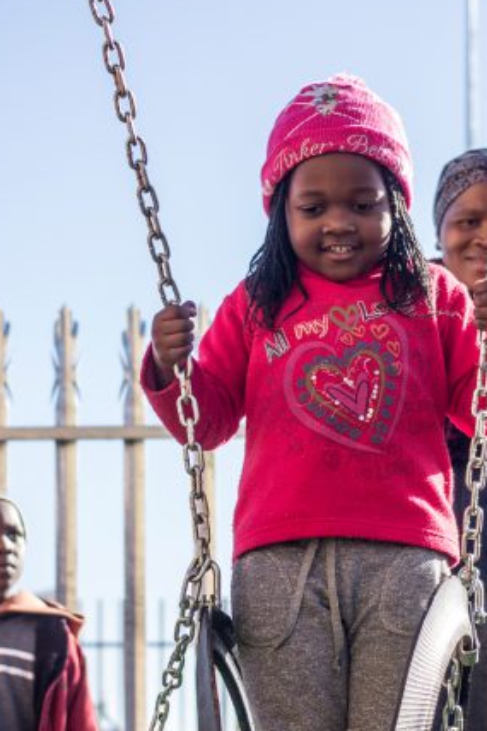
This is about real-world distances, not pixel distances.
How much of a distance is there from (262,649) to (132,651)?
10.9ft

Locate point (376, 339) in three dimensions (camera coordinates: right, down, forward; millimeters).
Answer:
(247, -49, 3677)

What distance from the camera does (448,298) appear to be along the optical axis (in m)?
3.83

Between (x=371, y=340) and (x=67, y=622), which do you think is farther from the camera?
(x=67, y=622)

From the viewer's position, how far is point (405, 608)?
11.5ft

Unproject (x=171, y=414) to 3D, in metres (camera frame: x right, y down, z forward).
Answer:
(-0.14, 0.09, 3.82)

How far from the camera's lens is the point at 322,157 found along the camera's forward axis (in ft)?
12.3

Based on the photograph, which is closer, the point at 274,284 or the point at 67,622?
the point at 274,284

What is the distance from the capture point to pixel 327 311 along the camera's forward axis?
3.71m

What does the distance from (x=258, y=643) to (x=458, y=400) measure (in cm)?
63

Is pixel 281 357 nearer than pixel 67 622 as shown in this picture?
Yes

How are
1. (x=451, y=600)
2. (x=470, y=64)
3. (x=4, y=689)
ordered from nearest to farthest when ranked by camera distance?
(x=451, y=600) < (x=4, y=689) < (x=470, y=64)

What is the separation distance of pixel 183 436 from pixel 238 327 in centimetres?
31

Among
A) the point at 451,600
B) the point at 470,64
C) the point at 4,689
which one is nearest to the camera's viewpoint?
the point at 451,600

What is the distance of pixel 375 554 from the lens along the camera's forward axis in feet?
11.7

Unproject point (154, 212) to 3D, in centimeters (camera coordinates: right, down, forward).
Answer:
(-16, -27, 353)

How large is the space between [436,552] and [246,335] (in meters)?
0.59

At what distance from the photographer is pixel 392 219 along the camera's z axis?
3.77 metres

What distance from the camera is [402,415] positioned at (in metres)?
3.65

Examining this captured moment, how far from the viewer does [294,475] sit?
3593mm

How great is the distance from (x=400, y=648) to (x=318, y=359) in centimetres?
56

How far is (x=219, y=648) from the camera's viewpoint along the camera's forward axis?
3.45 metres

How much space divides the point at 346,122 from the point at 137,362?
3204 mm
